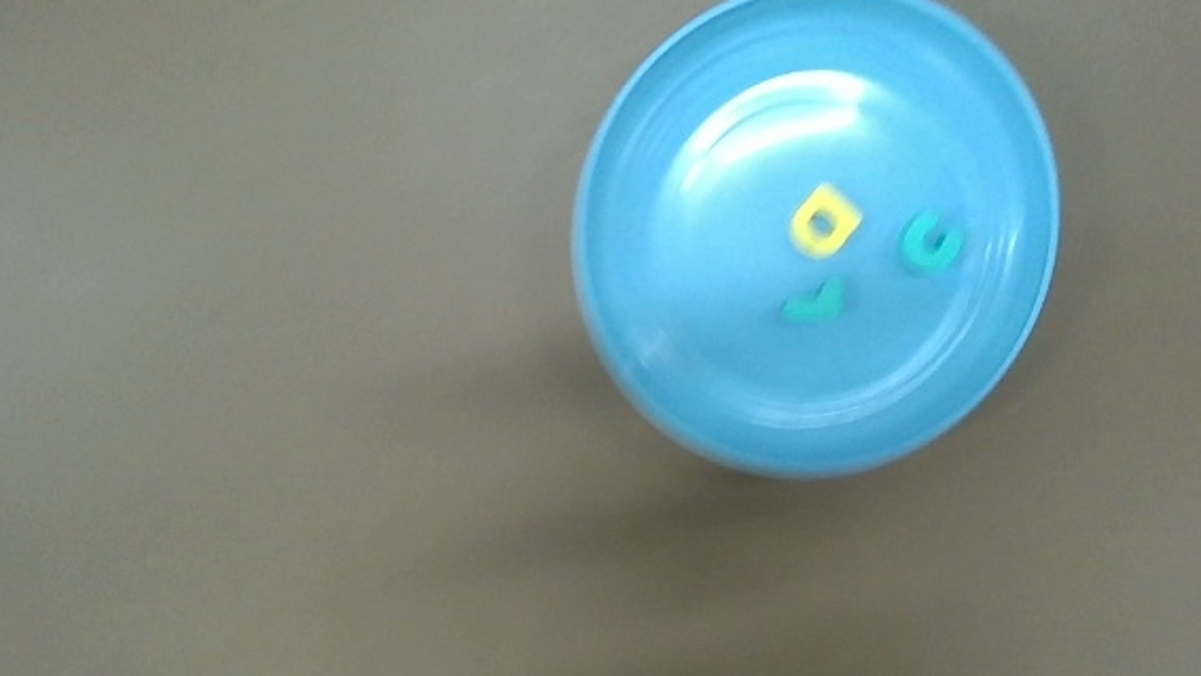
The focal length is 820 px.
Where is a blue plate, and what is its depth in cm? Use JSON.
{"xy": [680, 365], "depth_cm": 36.6}
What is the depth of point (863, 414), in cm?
37.1
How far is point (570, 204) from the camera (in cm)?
35.8
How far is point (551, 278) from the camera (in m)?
0.368
